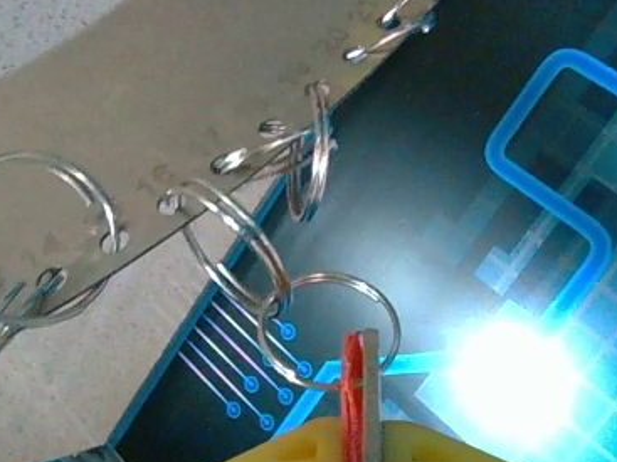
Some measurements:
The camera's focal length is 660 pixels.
1. distance camera the spot at column 589, row 397
I need it in mm. Number only.
555
2. The spot at column 406, row 210: more than 500 millimetres from the lens or not? (Y/N)
Y
3. Please tell me the depth of the spot at column 279, row 249 as seen from the camera. I need it in mm. Number only.
712
4. Could you tell me how far apart the spot at column 456, row 93 and the spot at column 385, row 232 really are in mm? Number only.
153
5. how about the spot at column 456, row 93, is it farther than 300 millimetres from the camera
(Y/N)
Y
